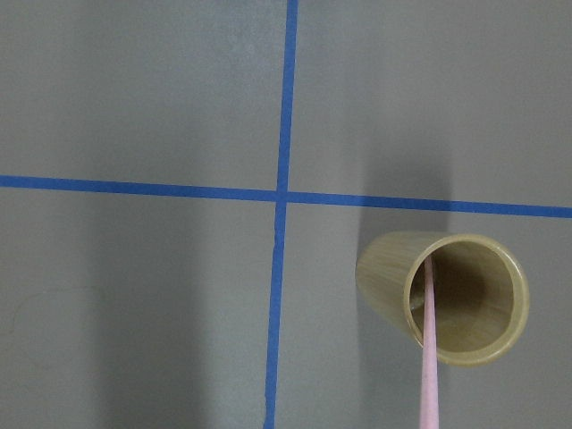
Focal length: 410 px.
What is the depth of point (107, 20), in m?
0.366
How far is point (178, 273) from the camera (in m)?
0.370
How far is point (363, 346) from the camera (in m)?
0.382
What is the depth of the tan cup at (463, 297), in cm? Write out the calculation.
Physical span ≈ 12.9 cm
Edge pixels: (383, 235), (517, 338)
Span in the image = √((517 − 383)² + (338 − 235)²) = 169 px
Distance = focal length × physical span / span in the image = 410 × 12.9 / 169 = 31.3 cm
